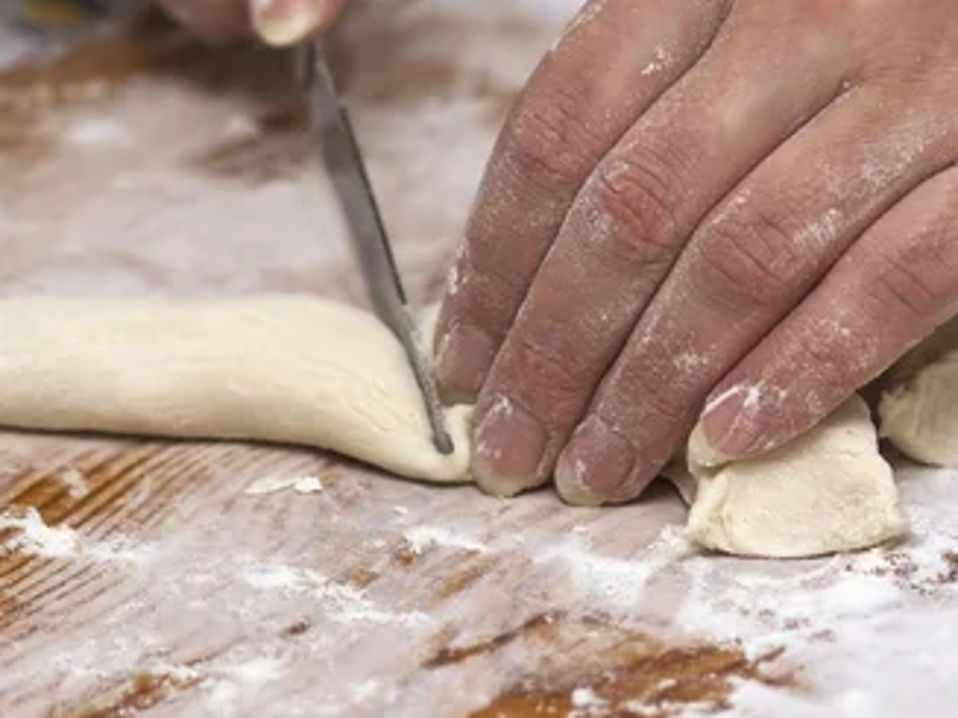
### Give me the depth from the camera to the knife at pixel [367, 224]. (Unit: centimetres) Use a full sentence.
The knife at pixel [367, 224] has a depth from the camera of 67.8 cm.

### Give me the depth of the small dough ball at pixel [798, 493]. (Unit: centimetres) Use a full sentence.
The small dough ball at pixel [798, 493] has a depth from the camera of 55.9 cm.

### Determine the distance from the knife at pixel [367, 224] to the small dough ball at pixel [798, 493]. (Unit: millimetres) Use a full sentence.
The vector from the knife at pixel [367, 224] to the small dough ball at pixel [798, 493] has a length of 155 mm.

